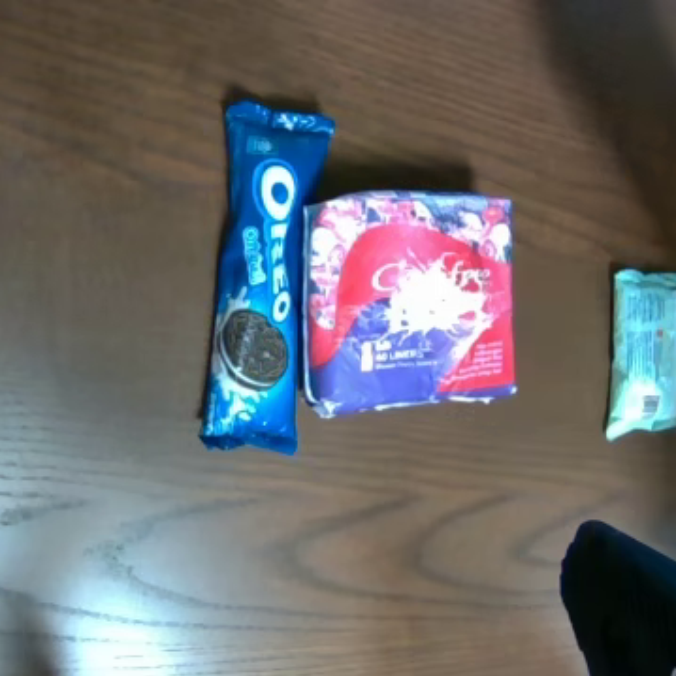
If we only count the gripper's forward direction, how far is the red-and-purple packet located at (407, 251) from the fingertips in inches?
roughly 10.0 inches

Lateral offset, tool tip to the red-and-purple packet in inches?
3.0 inches to the right

